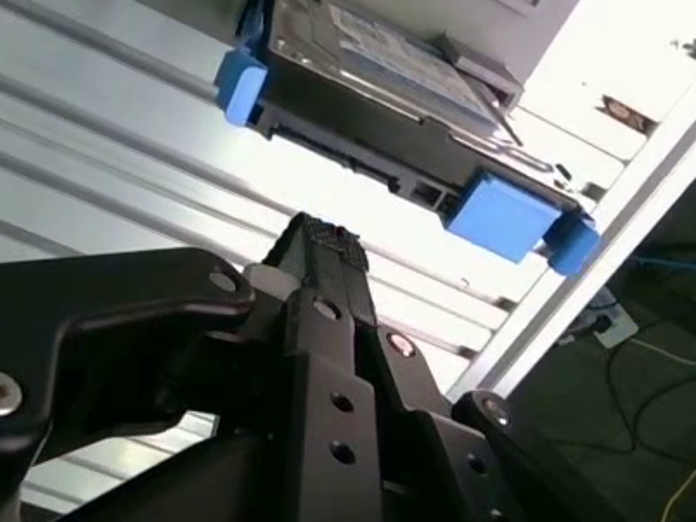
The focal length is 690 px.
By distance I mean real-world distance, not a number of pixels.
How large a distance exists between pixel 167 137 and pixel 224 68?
0.590ft

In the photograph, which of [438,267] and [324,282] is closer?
[324,282]

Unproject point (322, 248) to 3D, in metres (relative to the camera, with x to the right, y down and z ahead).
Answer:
(-0.006, -0.003, 0.154)

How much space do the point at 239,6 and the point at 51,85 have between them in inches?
4.64

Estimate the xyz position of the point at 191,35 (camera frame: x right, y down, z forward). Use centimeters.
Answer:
(-7.5, -10.7, 32.6)

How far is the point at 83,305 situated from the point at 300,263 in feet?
0.212

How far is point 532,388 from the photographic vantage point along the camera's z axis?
4.983 feet

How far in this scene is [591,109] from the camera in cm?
36.1

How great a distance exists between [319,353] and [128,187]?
28.6 centimetres

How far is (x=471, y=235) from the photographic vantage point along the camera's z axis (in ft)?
0.681

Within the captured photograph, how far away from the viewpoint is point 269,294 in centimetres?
12.7

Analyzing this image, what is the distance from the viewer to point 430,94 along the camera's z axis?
0.733 feet

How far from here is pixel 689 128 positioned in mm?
371

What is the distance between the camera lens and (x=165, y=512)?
0.231 ft

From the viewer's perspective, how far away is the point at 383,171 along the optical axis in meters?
0.199

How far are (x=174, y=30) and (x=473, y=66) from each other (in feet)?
0.457

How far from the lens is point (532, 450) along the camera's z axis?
0.366 ft

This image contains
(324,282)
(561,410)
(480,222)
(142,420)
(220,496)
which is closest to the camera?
(220,496)

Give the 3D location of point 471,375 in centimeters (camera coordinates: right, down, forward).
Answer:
(7.7, 7.3, 44.0)

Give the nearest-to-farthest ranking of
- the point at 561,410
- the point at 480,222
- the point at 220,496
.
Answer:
the point at 220,496
the point at 480,222
the point at 561,410

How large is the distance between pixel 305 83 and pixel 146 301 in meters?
0.106

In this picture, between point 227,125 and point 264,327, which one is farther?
point 227,125

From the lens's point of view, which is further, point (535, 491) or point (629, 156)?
point (629, 156)
